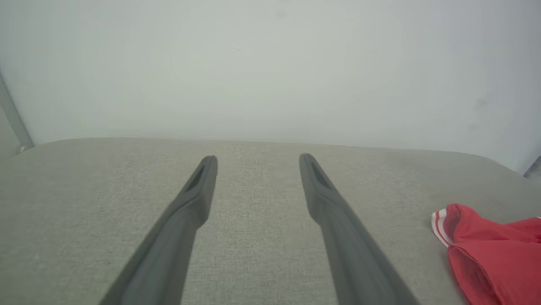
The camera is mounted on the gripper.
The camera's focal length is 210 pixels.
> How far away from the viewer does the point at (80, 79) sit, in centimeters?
49.6 cm.
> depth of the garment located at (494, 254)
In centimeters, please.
22.1 cm.
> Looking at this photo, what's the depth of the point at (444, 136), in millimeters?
709 mm.
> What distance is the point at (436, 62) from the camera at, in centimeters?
58.0 cm.
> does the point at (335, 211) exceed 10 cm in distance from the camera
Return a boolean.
False
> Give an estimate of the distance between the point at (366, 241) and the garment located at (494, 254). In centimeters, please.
29.5 cm.
